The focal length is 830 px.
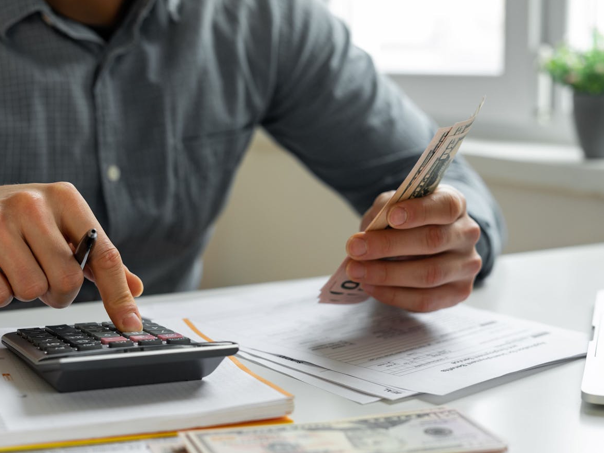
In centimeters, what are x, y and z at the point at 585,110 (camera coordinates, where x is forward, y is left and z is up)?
(156, -54, 22)

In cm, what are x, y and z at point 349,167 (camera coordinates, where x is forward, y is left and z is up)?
(132, -7, 9)

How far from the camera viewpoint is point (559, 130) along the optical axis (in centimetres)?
182

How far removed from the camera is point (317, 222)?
2.24m

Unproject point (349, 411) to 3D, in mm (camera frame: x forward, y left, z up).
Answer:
(577, -33, -129)

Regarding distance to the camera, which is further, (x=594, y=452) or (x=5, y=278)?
(x=5, y=278)

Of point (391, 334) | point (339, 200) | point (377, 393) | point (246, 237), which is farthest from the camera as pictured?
point (246, 237)

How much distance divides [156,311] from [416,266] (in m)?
0.27

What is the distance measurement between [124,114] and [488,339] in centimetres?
65

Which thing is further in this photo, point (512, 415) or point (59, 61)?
point (59, 61)

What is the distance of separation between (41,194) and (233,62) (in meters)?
0.69

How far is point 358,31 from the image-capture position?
2.39 m

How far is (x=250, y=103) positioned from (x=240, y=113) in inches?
1.2

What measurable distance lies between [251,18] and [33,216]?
781 mm

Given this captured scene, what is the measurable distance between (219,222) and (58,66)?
155 cm

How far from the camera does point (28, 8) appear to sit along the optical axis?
1.07 m

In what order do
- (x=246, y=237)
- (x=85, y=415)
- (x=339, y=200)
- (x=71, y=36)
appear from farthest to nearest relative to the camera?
(x=246, y=237) > (x=339, y=200) > (x=71, y=36) > (x=85, y=415)

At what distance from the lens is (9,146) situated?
3.59 ft

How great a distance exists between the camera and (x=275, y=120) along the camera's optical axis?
1387mm

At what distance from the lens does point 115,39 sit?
1.14m

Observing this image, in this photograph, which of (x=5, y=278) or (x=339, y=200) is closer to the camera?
(x=5, y=278)

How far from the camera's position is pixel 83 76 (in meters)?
1.12

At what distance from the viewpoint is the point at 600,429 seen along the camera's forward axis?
55 cm
